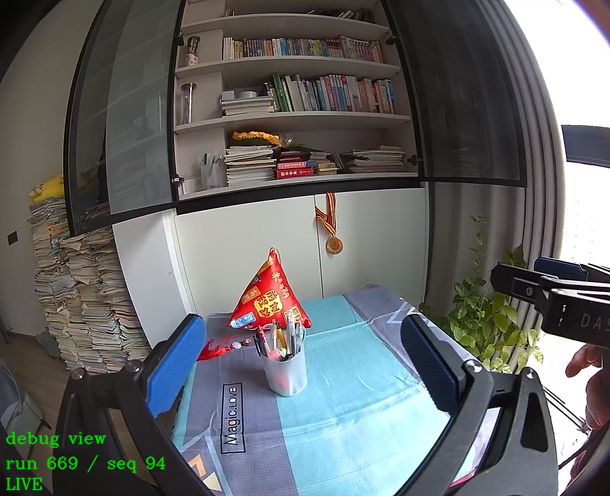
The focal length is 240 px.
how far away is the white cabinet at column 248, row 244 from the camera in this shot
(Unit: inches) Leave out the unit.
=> 32.5
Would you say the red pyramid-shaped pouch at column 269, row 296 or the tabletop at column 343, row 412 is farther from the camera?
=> red pyramid-shaped pouch
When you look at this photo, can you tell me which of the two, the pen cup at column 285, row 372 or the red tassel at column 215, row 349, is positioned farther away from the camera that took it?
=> red tassel
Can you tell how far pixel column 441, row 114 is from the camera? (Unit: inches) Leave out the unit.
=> 28.8
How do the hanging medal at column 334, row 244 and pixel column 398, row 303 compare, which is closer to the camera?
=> pixel column 398, row 303
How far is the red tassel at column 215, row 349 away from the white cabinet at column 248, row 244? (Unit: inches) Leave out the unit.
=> 16.8
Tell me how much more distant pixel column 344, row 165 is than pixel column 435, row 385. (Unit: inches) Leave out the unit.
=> 37.3
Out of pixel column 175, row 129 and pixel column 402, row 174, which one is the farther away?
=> pixel column 402, row 174
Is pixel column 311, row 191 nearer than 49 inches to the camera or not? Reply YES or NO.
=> YES
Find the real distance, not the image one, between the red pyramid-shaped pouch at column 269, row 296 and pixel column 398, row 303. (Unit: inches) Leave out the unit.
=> 14.4
